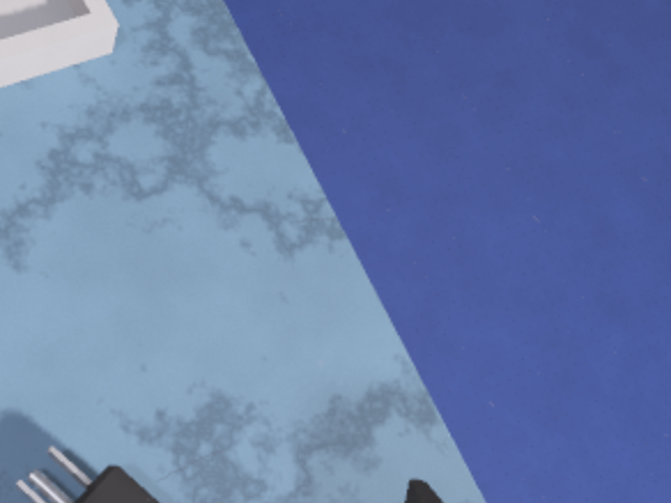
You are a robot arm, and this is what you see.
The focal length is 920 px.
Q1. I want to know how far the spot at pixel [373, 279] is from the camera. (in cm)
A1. About 111.3 cm.

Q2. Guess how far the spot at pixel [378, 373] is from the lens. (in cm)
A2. About 31.3 cm.

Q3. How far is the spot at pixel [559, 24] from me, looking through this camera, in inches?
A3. About 55.0 in.

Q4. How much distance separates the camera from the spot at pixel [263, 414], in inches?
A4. About 11.5 in.

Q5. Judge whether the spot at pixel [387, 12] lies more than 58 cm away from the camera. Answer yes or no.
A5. Yes.

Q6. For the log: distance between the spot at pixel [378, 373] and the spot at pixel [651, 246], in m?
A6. About 1.044 m.

